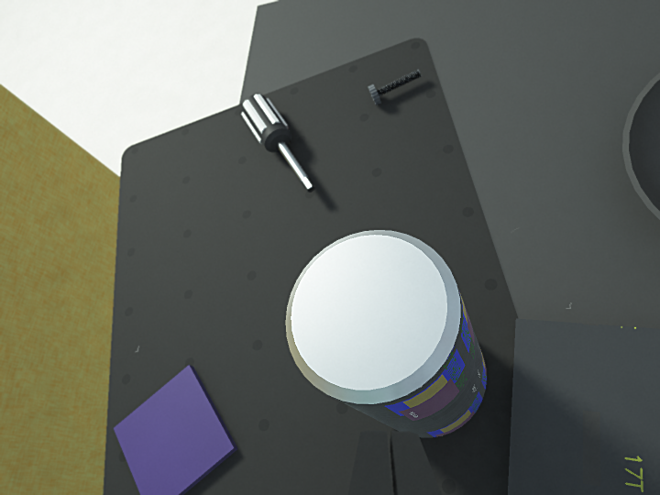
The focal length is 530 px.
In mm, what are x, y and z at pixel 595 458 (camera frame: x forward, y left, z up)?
(239, -120, -95)

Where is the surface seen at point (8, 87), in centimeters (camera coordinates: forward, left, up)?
(181.7, 110.2, 54.9)

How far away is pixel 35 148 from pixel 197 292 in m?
0.437

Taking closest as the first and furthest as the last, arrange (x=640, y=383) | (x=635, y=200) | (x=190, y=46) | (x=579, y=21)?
(x=640, y=383) < (x=635, y=200) < (x=579, y=21) < (x=190, y=46)

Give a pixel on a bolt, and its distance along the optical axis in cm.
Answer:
[392,86], 37.5 cm

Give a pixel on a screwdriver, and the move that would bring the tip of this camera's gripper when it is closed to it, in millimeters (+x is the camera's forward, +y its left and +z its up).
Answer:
(272, 133), offset (254, 54, 126)

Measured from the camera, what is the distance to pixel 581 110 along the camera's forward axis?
0.329 m

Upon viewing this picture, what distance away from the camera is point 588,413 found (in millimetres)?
247

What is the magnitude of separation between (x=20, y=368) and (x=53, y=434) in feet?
0.333

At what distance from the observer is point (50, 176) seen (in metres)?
0.687

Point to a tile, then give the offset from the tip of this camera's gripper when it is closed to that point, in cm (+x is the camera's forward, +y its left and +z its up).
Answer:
(174, 437), offset (20.0, 10.9, -7.2)

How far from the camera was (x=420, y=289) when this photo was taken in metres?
0.186

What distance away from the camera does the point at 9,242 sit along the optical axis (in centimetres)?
62.5

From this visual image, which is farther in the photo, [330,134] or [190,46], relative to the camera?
[190,46]

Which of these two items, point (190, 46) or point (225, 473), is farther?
point (190, 46)

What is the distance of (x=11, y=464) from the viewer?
60.8cm

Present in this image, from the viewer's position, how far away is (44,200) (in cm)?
67.5

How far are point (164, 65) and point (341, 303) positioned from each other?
5.166 feet

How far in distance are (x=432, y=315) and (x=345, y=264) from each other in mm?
39

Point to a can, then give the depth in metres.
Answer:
(388, 333), 0.184 metres

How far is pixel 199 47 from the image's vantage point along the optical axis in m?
1.559
